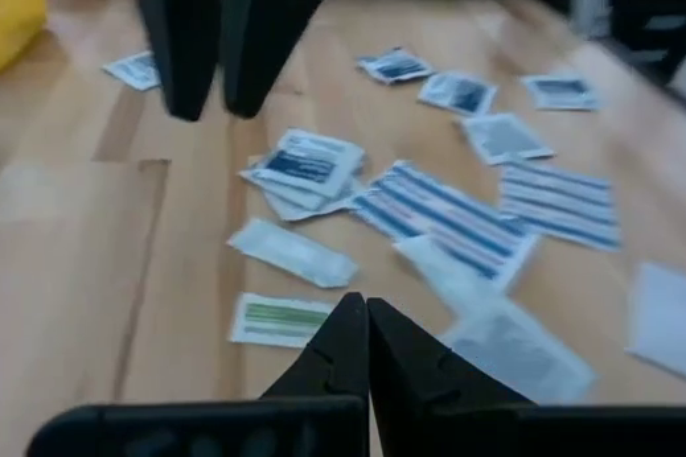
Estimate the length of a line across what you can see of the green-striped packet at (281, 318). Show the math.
Physical size: about 2.0 cm
Opposite edges: (279, 345), (284, 299)
Size in the image = sqrt((284 - 279)^2 + (345 - 299)^2) = 46 px
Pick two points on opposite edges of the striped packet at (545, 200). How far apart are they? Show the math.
Physical size: about 6.2 cm
Opposite edges: (500, 189), (616, 218)
Size in the image = sqrt((616 - 500)^2 + (218 - 189)^2) = 120 px
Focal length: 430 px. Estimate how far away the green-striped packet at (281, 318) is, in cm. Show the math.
Distance = focal length * physical size / size in the image = 430 * 2.0 / 46 = 18.7 cm
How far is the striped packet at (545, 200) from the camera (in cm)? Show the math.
Distance = focal length * physical size / size in the image = 430 * 6.2 / 120 = 22.2 cm
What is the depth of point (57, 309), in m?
0.174
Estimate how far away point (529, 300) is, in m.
0.188
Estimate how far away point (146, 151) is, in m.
0.249
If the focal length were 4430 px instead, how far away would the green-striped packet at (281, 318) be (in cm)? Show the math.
Distance = focal length * physical size / size in the image = 4430 * 2.0 / 46 = 192.6 cm
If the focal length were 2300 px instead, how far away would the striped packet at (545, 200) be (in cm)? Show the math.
Distance = focal length * physical size / size in the image = 2300 * 6.2 / 120 = 118.8 cm
